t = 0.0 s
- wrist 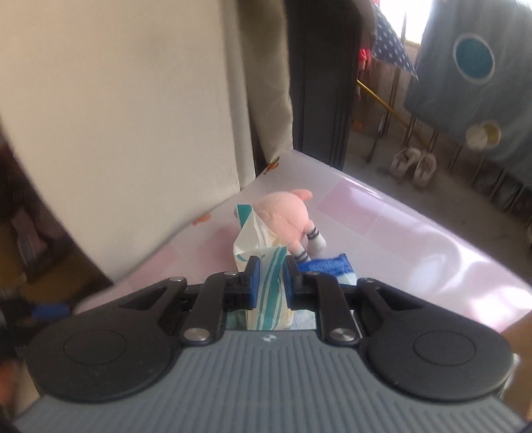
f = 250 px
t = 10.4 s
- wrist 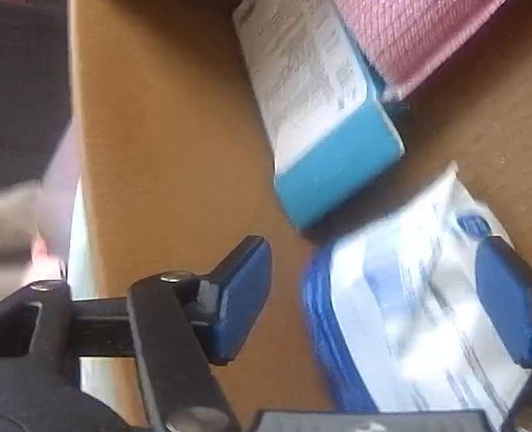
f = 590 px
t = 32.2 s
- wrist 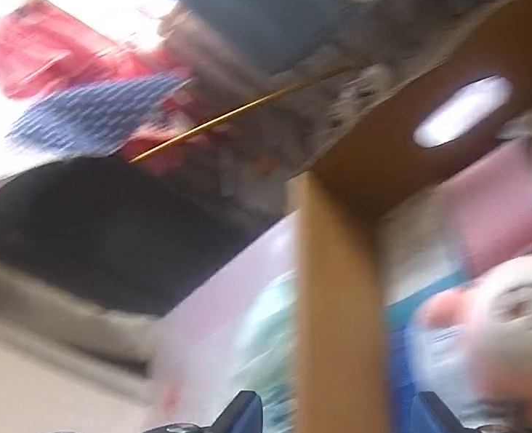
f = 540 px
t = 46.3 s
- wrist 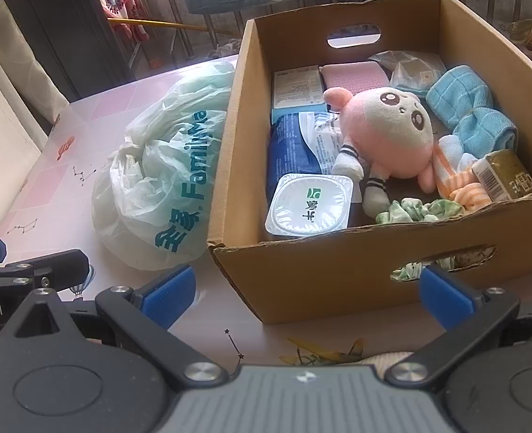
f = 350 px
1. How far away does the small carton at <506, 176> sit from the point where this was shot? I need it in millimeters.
231 mm
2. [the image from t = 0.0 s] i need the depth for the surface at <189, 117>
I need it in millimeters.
313 mm
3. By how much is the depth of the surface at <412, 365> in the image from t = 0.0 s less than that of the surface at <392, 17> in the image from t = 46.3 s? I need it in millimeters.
367 mm
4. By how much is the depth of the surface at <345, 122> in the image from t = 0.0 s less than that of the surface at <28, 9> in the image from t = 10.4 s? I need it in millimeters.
129 mm
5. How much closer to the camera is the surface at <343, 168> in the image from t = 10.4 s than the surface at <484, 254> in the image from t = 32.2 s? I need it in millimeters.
145 mm
